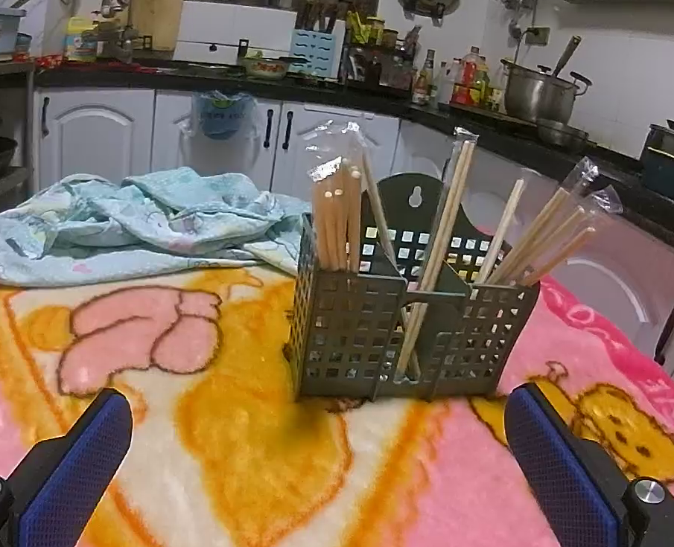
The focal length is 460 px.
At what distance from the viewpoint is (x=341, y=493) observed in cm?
25.9

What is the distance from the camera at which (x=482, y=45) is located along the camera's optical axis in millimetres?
1922

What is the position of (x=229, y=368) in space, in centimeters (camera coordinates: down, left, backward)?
(7.5, 8.4, -35.0)

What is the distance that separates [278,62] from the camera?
1.643 m

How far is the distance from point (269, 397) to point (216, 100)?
1.142m

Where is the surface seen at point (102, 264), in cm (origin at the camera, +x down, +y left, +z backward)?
(-1.0, 25.2, -45.0)

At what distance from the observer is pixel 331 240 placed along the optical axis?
271 mm

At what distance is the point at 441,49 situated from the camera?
1932 millimetres

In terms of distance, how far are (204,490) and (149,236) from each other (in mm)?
330

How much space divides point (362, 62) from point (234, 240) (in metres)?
1.597

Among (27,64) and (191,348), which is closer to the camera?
(191,348)

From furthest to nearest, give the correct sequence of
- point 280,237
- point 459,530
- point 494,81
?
point 494,81
point 280,237
point 459,530

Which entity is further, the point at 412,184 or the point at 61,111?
the point at 61,111

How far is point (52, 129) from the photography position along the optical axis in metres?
1.249

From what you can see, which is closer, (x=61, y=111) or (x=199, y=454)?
(x=199, y=454)

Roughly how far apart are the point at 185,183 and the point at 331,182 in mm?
436

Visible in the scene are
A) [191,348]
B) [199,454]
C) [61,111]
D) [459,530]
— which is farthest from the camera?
[61,111]

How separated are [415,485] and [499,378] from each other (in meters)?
0.138

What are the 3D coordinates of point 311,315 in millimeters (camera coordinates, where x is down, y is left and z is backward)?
(28, 17, -304)

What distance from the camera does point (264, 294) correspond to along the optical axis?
472 millimetres

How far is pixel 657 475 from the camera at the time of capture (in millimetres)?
294

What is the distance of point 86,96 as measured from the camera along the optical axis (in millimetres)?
1239

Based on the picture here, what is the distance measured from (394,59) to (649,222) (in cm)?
155.0
